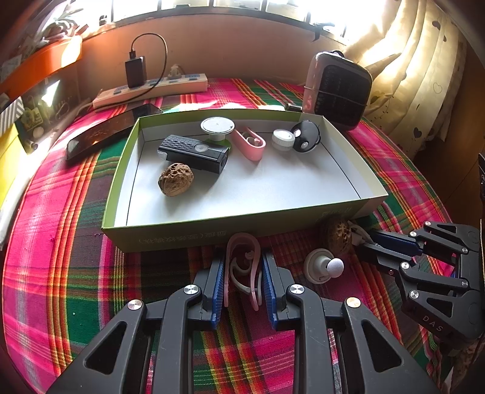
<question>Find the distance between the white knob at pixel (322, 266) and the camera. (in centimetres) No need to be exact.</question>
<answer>11</answer>
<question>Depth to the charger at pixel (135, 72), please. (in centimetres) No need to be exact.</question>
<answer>26</answer>
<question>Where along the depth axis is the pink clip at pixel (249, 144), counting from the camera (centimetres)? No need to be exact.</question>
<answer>18</answer>
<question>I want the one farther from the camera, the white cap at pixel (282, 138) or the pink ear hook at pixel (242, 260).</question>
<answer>white cap</answer>
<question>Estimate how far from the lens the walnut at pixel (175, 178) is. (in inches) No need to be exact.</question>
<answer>5</answer>
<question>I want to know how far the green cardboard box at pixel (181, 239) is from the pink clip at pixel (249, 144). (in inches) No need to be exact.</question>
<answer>5</answer>
